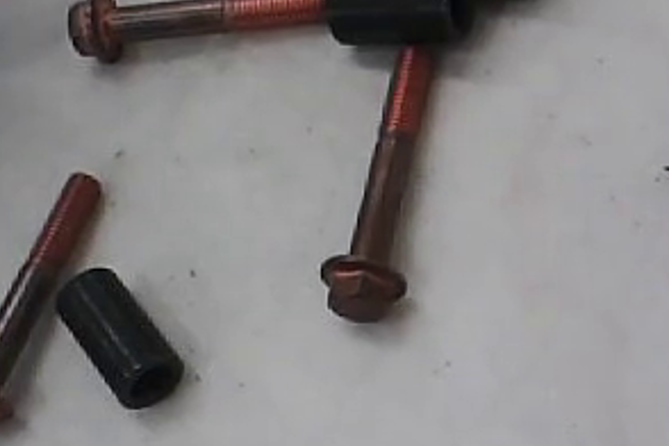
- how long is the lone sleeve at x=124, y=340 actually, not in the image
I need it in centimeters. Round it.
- 4cm
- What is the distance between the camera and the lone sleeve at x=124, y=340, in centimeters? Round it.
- 26cm
